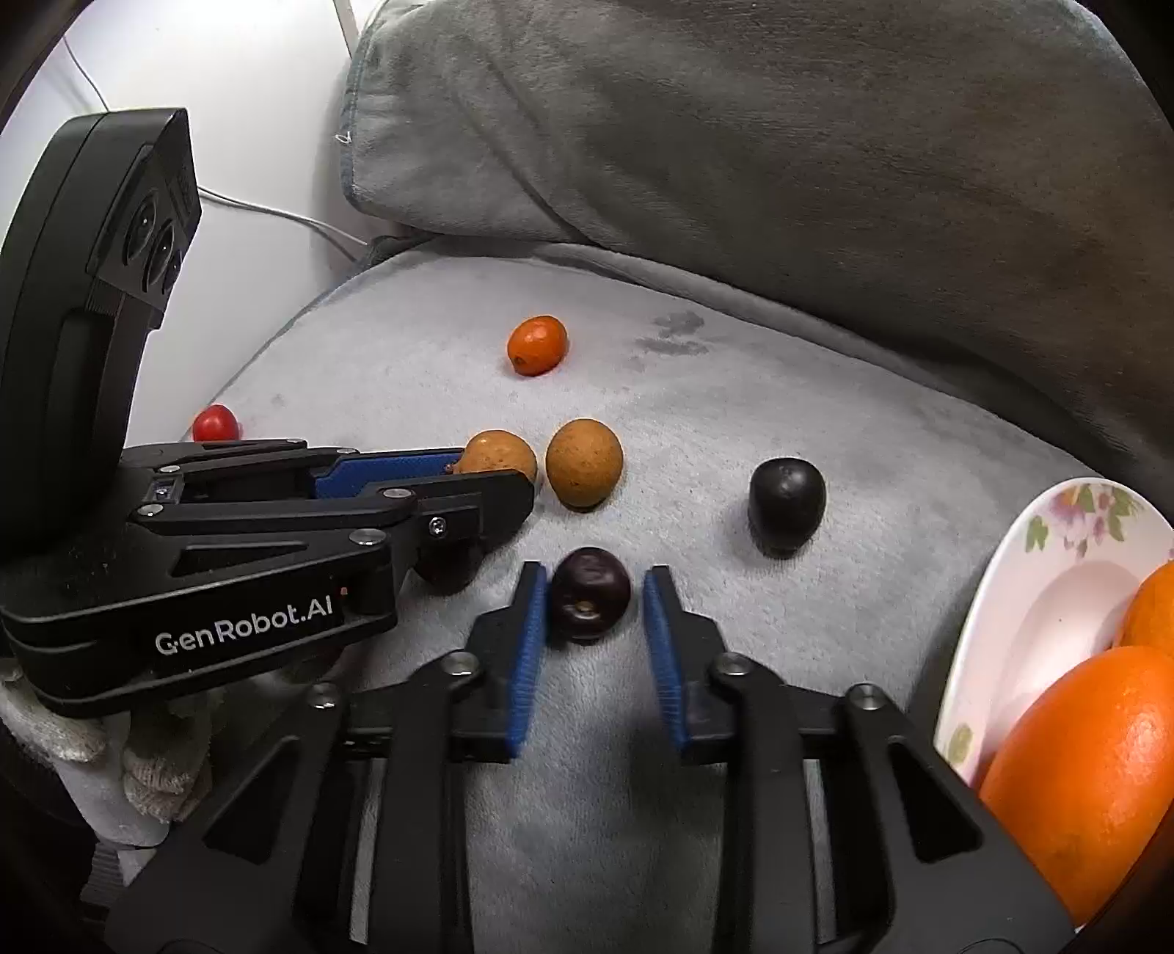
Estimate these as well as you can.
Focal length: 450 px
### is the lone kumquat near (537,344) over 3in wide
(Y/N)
N

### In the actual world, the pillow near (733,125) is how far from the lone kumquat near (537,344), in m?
About 0.124m

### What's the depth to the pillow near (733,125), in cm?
About 13.1cm

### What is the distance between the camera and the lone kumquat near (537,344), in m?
About 0.187m

